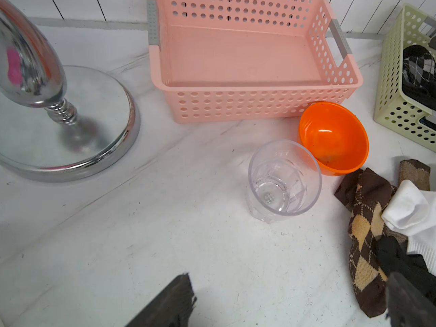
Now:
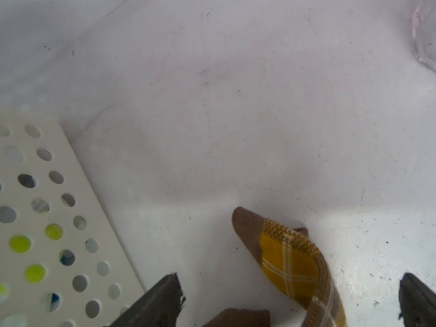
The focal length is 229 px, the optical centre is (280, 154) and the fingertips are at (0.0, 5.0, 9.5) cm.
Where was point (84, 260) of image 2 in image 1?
out of view
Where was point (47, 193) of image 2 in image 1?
out of view
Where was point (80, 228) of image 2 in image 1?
out of view
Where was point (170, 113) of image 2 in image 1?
[103, 280]
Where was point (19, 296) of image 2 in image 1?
out of view
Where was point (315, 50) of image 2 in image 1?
[200, 221]
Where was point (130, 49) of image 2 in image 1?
[74, 244]
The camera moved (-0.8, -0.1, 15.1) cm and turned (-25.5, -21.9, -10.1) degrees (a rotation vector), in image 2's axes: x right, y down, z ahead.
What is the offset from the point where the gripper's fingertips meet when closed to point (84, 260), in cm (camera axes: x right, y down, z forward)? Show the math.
Match in image 1: out of view, so can't triangulate
Estimated depth ≈ 12.8 cm
Right of the camera ≈ -11.0 cm
Down from the camera ≈ 5.6 cm
Offset = (right, down, depth) - fingertips = (-11.0, 5.6, 12.8) - (0.0, 5.0, 9.5) = (-11.0, 0.6, 3.3) cm
Between the fingers? no
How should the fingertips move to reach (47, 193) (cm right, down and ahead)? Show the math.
Match in image 1: out of view, so can't triangulate
Estimated depth ≈ 12.6 cm
Right of the camera ≈ -12.9 cm
Down from the camera ≈ 2.0 cm
Offset = (right, down, depth) - fingertips = (-12.9, 2.0, 12.6) - (0.0, 5.0, 9.5) = (-12.9, -3.0, 3.1) cm
Between the fingers? no
